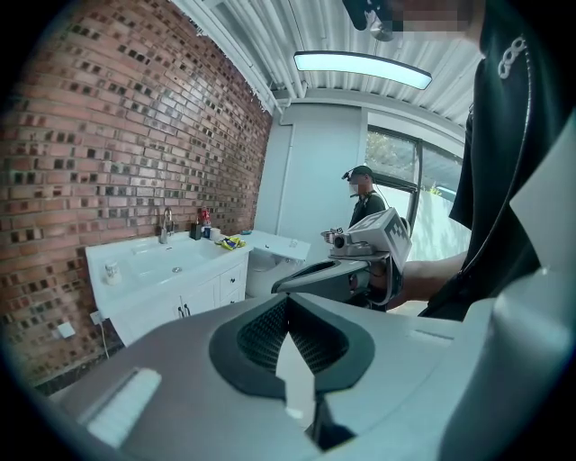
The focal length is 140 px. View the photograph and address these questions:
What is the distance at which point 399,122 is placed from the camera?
1.355 meters

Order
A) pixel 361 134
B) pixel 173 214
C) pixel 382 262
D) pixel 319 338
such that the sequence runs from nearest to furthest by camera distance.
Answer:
pixel 319 338 < pixel 382 262 < pixel 173 214 < pixel 361 134

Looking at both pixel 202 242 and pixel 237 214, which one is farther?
pixel 237 214

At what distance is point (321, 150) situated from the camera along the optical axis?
169.4 cm

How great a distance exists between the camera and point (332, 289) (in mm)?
125

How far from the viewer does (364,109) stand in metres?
1.435

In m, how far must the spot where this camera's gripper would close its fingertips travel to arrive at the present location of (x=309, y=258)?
1.875

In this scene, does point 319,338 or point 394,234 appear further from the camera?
point 394,234

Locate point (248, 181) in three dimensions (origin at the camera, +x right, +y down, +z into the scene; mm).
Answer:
(-528, -607, 1698)

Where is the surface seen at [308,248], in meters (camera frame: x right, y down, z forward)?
(0.202, 0.227, 1.413)

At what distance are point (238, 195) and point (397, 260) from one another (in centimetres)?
167.8

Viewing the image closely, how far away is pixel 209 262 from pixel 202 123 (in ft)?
3.487

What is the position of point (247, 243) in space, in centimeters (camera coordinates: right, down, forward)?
(-35.9, 13.7, 113.0)

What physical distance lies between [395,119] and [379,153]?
1.964 feet

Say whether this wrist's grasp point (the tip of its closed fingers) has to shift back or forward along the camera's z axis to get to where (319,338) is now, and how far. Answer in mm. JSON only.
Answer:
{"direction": "back", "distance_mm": 42}

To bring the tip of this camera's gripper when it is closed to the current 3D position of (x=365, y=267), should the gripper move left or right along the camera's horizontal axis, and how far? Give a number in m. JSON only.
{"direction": "right", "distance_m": 0.075}

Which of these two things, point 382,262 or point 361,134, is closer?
point 382,262

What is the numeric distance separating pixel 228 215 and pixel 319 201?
3.852 ft

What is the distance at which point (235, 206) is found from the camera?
155.5 centimetres

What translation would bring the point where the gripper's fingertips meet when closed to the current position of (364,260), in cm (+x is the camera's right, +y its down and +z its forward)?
(7.7, -1.6, 3.1)

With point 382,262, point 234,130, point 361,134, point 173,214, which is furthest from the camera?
point 361,134

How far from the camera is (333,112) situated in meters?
1.567

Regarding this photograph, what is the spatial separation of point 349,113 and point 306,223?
5.665 feet

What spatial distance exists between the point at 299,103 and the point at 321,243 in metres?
2.169

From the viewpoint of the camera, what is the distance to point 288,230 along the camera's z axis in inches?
76.76

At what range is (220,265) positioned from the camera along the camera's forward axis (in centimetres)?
77.7

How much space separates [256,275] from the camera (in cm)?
147.9
